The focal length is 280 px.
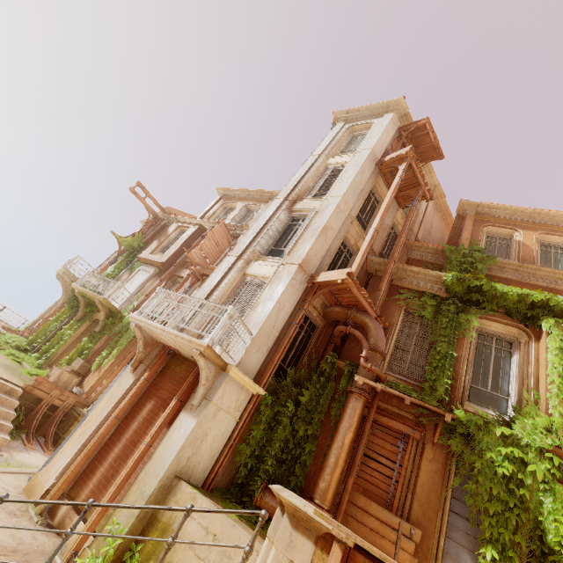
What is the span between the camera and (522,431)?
7.01m

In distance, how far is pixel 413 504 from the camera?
264 inches

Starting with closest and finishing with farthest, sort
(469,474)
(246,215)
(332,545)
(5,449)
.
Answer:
(332,545) → (469,474) → (5,449) → (246,215)

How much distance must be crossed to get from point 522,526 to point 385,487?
9.02 ft

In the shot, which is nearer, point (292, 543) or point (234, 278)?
point (292, 543)

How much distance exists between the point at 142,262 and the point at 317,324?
1457 cm

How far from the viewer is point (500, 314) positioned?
9320 millimetres

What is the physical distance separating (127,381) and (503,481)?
9747 millimetres

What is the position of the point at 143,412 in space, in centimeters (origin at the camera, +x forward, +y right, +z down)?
(757, -370, 351)

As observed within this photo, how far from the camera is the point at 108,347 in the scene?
1428cm

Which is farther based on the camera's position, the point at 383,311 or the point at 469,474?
the point at 383,311

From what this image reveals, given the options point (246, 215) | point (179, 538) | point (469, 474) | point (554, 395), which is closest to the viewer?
point (179, 538)

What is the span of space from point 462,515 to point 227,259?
9.87 metres

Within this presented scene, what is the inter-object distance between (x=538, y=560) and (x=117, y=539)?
8360mm

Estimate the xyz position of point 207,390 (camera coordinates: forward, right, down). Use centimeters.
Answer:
(680, -180, 262)

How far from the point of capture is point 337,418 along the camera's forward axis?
7934 mm

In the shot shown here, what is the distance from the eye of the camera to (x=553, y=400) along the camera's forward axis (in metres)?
7.17

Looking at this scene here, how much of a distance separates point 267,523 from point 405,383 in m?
5.33

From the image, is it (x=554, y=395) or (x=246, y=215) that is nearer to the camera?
(x=554, y=395)

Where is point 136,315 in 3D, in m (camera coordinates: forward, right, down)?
(8.02, -4.12, 0.97)

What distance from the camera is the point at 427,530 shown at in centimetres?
638

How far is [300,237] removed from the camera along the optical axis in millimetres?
10383

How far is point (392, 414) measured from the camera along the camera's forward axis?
817 cm
